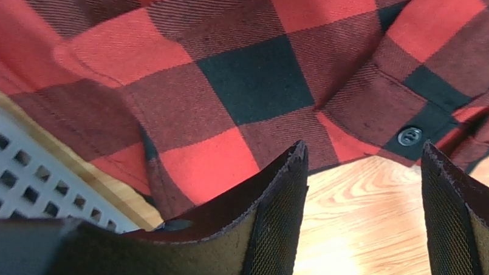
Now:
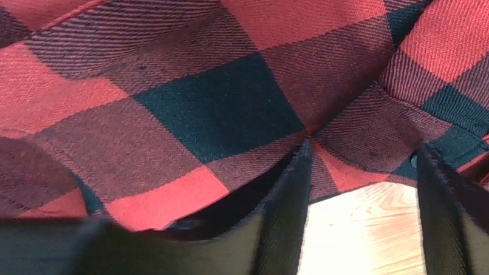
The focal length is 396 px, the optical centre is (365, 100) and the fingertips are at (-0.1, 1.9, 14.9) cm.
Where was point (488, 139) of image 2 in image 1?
[456, 115]
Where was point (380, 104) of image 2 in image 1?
[372, 77]
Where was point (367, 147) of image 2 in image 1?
[362, 118]
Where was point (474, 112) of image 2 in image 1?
[442, 88]
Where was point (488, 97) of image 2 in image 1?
[452, 75]
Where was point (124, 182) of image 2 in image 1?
[177, 135]
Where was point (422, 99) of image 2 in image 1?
[403, 75]
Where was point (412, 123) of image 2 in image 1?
[396, 96]
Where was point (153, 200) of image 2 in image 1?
[195, 152]
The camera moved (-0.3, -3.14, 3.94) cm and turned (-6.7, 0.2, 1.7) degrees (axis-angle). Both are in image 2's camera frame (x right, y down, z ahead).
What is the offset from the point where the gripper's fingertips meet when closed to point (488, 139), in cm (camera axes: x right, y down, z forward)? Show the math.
Match in image 1: (456, 115)
Lens distortion: small
Without the rotation = (456, 115) rotated by (6.7, -0.2, -1.7) degrees = (455, 66)
Disparity in y = 66 - 139 = -73 px
Pixels from centre = 66 - 100 = -34 px
Depth = (focal length * move down - pixels from centre * move ahead) / disparity = (396 * (-3.14) - (-34) * 3.94) / (-73) = (-1243.44 - (-133.96)) / (-73) = -1109.48 / (-73) = 15.2 cm
Right of the camera = (x - centre x) * depth / focal length = (488 - 365) * 15.2 / 396 = 4.7 cm
Down from the camera = (y - centre y) * depth / focal length = (139 - 100) * 15.2 / 396 = 1.5 cm
Offset = (right, down, depth) - fingertips = (4.7, 1.5, 15.2) - (-0.1, 1.9, 14.9) = (4.8, -0.4, 0.3) cm
Is that point where the fingertips would close? maybe
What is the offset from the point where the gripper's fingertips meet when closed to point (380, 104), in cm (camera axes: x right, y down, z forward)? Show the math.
Match in image 1: (372, 77)
Lens distortion: small
Without the rotation = (372, 77) rotated by (6.7, -0.2, -1.7) degrees = (369, 30)
Disparity in y = 30 - 104 = -74 px
Pixels from centre = 30 - 100 = -70 px
Depth = (focal length * move down - pixels from centre * move ahead) / disparity = (396 * (-3.14) - (-70) * 3.94) / (-74) = (-1243.44 - (-275.8)) / (-74) = -967.64 / (-74) = 13.1 cm
Right of the camera = (x - centre x) * depth / focal length = (380 - 365) * 13.1 / 396 = 0.5 cm
Down from the camera = (y - centre y) * depth / focal length = (104 - 100) * 13.1 / 396 = 0.1 cm
Offset = (right, down, depth) - fingertips = (0.5, 0.1, 13.1) - (-0.1, 1.9, 14.9) = (0.6, -1.8, -1.8) cm
Is that point where the fingertips would close? no
